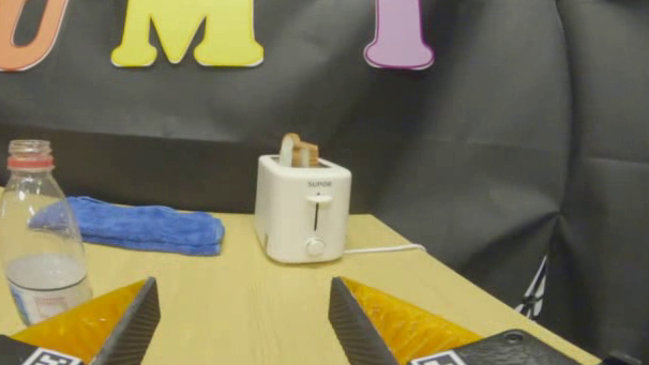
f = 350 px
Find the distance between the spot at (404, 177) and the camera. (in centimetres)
75.9 cm
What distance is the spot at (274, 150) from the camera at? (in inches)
28.7 in
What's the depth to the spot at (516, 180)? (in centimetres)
73.2 cm
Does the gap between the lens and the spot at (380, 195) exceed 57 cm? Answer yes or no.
yes
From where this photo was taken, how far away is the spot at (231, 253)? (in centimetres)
55.0 cm
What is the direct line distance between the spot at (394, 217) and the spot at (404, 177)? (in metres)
0.104 m
